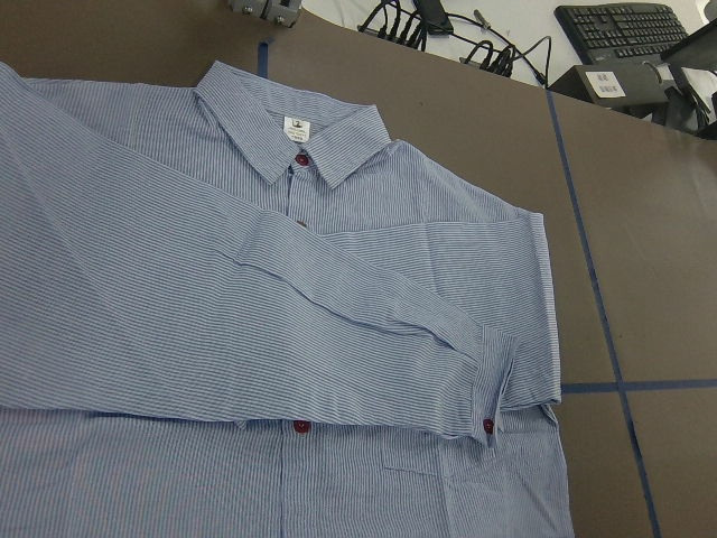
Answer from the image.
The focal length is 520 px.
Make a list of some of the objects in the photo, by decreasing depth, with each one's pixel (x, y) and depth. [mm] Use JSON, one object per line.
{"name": "black keyboard", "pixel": [630, 33], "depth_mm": 1078}
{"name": "black electronic device", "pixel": [640, 86], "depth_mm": 915}
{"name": "black electronic device", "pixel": [698, 50], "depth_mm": 838}
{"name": "blue striped shirt", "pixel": [233, 304], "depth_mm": 401}

